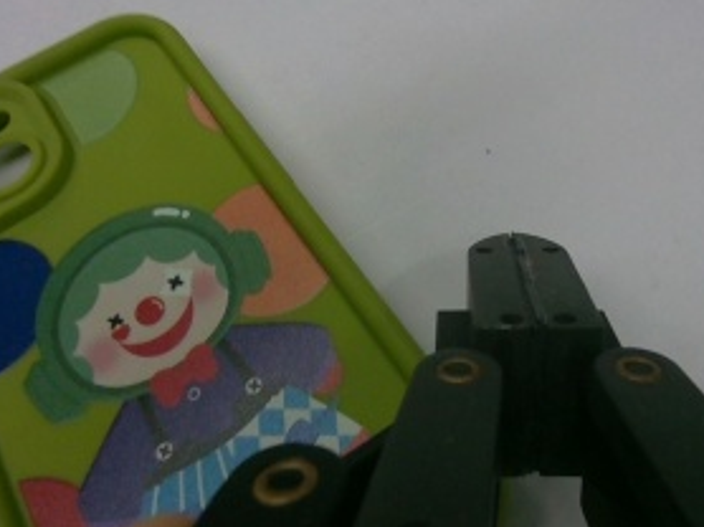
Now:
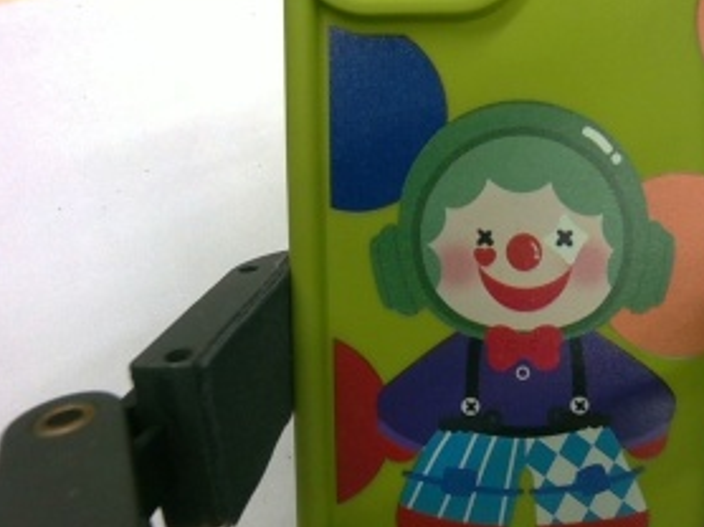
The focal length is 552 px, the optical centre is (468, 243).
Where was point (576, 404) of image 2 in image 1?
moved
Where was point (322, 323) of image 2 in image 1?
moved
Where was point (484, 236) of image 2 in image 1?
moved
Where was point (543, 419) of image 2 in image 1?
moved
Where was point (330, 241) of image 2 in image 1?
moved
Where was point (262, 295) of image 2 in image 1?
on the gripper
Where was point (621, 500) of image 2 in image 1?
moved
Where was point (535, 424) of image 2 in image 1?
moved
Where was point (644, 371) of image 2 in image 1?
moved
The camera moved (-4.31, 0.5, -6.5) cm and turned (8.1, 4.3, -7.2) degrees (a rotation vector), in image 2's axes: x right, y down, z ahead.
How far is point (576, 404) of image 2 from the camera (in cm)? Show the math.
In image 1: it moved, so can't triangulate
Depth ~ 8.6 cm
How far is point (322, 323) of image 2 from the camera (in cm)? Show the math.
In image 1: it moved, so can't triangulate
Depth ~ 8.7 cm
